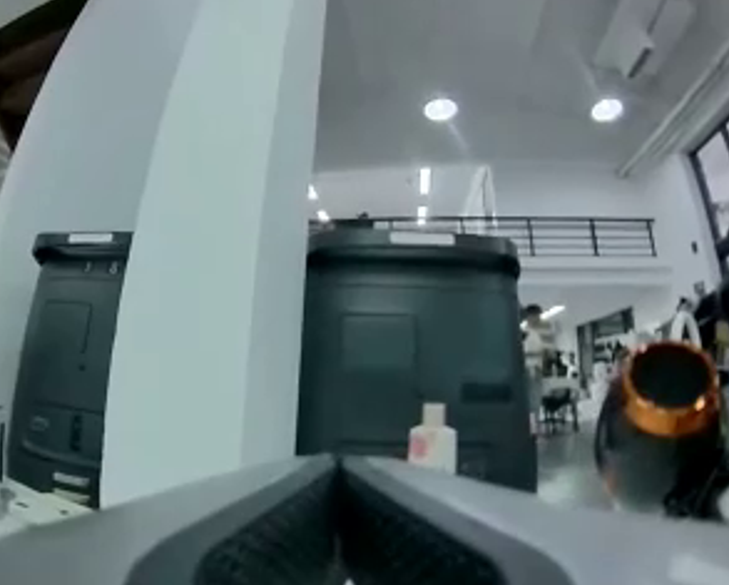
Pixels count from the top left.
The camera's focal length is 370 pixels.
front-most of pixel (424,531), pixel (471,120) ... pixel (424,531)
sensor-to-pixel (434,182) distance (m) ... 6.16
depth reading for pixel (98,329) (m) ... 0.77
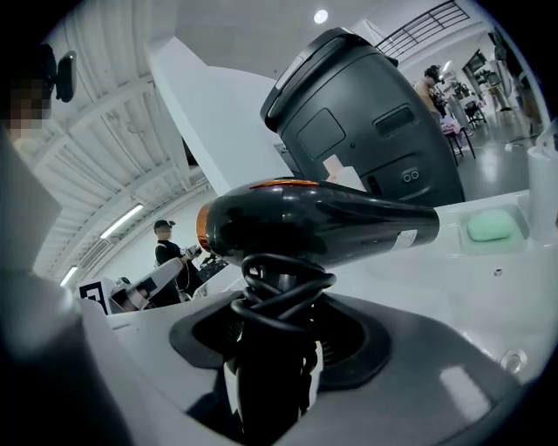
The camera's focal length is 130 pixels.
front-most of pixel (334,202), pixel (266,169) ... pixel (334,202)
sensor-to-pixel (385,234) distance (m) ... 0.09
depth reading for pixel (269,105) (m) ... 0.38
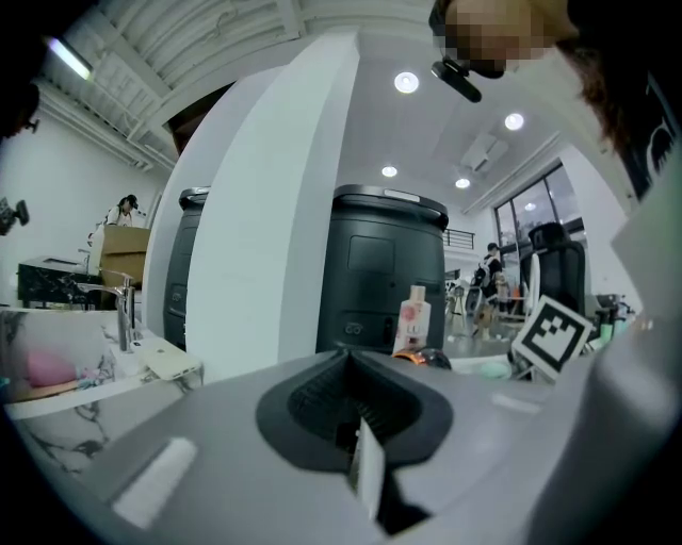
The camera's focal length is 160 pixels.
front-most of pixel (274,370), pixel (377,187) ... pixel (274,370)
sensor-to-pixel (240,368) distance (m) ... 0.21
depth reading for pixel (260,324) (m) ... 0.21
